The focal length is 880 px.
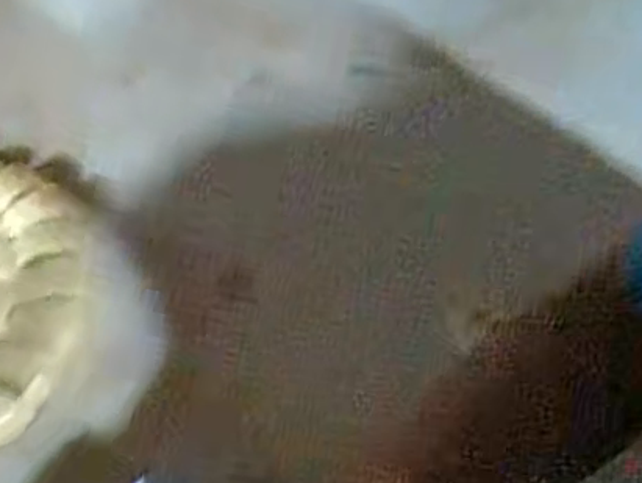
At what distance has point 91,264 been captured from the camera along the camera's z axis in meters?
0.681

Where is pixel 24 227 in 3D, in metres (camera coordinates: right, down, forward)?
(-0.224, -0.010, 0.677)

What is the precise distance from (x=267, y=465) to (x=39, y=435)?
162 mm

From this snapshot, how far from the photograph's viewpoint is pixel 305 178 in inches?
28.54

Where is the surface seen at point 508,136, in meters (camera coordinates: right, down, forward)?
(0.158, -0.087, 0.735)

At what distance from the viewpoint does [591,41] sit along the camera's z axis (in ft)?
3.285

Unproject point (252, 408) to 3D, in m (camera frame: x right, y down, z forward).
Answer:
(-0.046, 0.114, 0.591)

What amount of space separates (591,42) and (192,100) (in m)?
0.460

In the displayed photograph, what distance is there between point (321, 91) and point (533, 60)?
0.281 m

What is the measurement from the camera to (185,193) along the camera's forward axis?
719 millimetres

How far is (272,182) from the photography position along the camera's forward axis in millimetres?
724

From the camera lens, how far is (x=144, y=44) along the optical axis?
86.8cm

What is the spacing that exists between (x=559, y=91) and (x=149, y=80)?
474mm

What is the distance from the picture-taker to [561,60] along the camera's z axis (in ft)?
3.316

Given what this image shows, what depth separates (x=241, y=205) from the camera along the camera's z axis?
2.364 ft

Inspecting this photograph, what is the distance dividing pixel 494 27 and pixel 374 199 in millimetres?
337

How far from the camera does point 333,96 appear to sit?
87.1 centimetres
